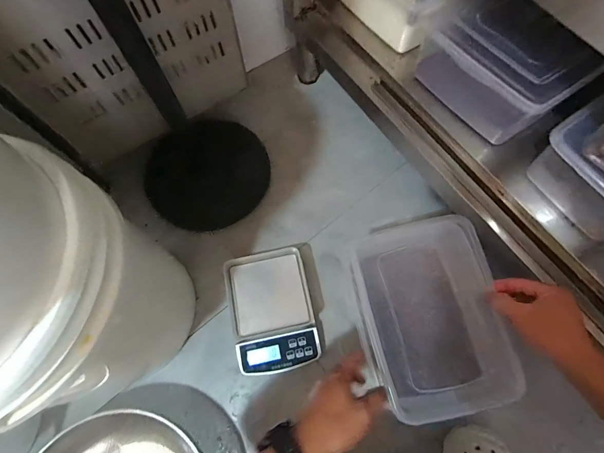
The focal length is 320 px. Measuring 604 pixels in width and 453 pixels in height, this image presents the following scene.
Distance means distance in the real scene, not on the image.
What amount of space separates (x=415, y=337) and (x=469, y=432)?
0.193 m

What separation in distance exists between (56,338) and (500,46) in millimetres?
678

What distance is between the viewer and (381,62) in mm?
648

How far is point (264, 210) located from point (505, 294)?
51.4cm

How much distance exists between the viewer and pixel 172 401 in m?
0.605

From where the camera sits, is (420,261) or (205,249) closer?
(420,261)

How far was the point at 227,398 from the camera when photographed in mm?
617

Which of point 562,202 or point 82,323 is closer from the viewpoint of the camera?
point 82,323

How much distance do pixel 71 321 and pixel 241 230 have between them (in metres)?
0.463

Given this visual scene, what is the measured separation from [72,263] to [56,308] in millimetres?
43

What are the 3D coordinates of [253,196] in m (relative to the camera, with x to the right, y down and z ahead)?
(-0.118, -0.072, 0.763)

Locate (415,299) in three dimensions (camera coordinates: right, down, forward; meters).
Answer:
(0.197, 0.126, 0.551)

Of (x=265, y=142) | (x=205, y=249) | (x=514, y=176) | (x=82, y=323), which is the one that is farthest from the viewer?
(x=265, y=142)

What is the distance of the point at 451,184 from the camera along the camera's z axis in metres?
0.562

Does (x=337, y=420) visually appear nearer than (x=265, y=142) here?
Yes

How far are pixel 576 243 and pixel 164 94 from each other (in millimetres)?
712

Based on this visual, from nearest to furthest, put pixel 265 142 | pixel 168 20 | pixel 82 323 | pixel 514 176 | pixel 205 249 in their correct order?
1. pixel 82 323
2. pixel 168 20
3. pixel 514 176
4. pixel 205 249
5. pixel 265 142

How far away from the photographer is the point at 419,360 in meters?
0.525

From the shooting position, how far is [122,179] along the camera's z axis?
0.775 m

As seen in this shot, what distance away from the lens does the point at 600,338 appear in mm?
481

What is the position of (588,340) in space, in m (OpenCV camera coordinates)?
(0.343, 0.136, 0.380)

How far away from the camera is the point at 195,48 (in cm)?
53.9

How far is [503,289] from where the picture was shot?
1.478ft
